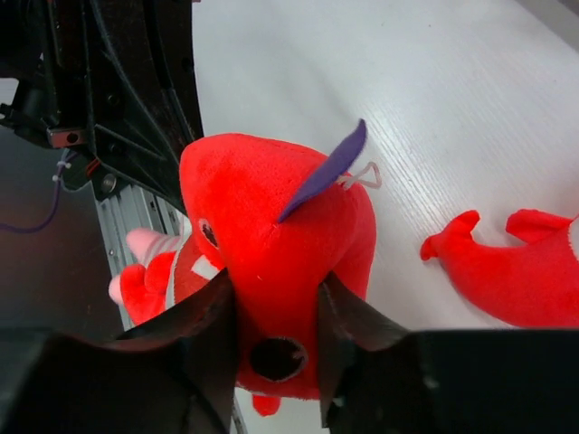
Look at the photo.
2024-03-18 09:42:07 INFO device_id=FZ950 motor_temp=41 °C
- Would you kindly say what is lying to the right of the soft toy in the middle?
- Another red soft toy is lying on the white surface to its right.
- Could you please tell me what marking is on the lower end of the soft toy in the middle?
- A dark rounded spot
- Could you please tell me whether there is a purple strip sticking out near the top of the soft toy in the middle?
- Yes, there is a purple strip near its top.
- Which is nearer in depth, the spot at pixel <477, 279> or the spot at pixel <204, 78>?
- The spot at pixel <477, 279> is in front.
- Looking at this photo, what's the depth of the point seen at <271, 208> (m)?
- Roughly 0.115 m.
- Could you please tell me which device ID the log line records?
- FZ950
